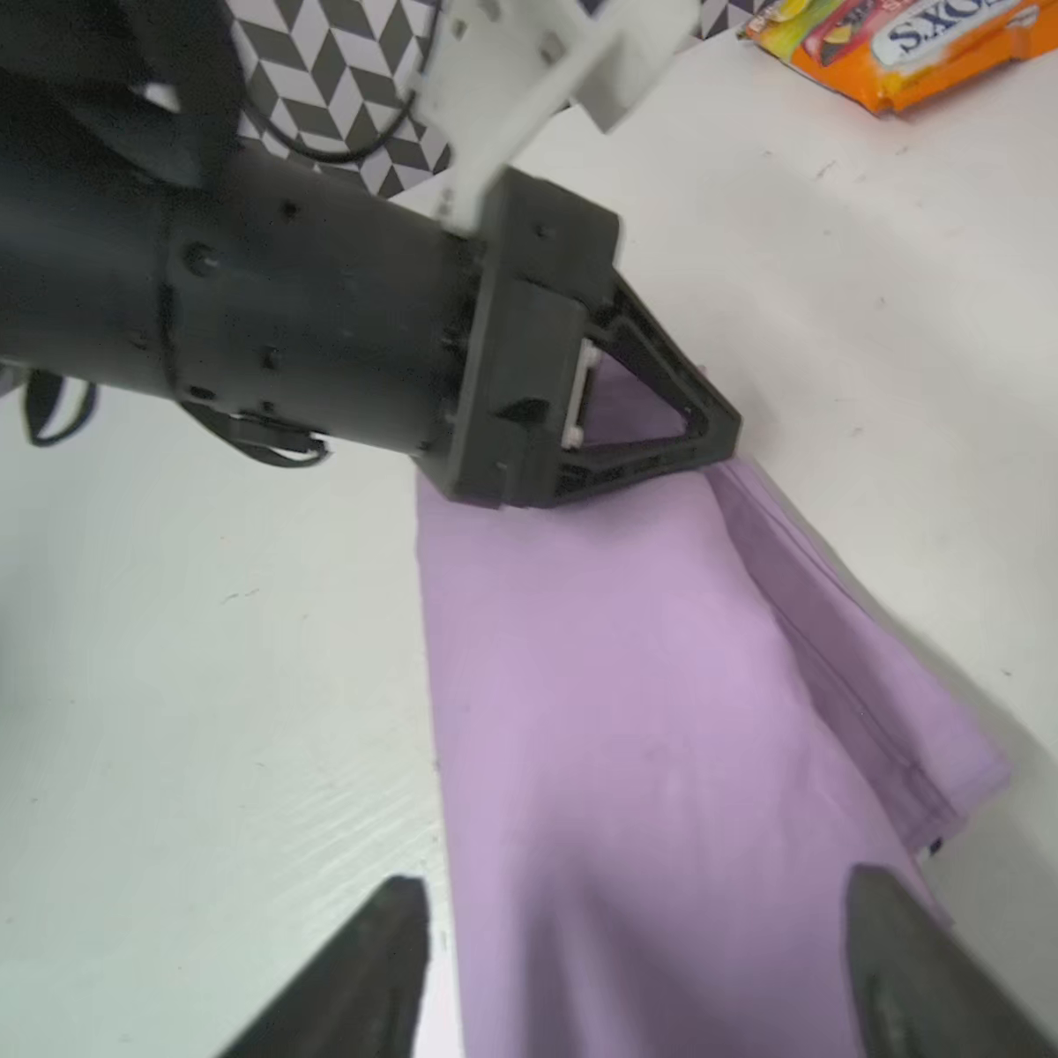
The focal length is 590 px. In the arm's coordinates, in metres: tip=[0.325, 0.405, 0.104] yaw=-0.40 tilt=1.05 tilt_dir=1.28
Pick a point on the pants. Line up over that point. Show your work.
Pants: pixel (625, 687)
Going straight down, the gripper lands at: (635, 906)
Error right in the image ≈ 0.000 m
Error up in the image ≈ 0.046 m
Image right, in the arm's axes = (cos(yaw), sin(yaw)) = (cos(-0.40), sin(-0.40)) = (0.921, -0.389)
Image up, in the arm's axes = (-sin(yaw), cos(yaw)) = (0.389, 0.921)
Move = error right × image right + error up × image up = 0.000 × (0.921, -0.389) + 0.046 × (0.389, 0.921) = (0.018, 0.042) m
Target = tip + move = (0.325, 0.405) + (0.018, 0.042) = (0.343, 0.447) m
Length of the move = √(0.018² + 0.042²) = 0.046 m
Already lined up (within 0.02 m)? 0.046 ≥ 0.02, so no
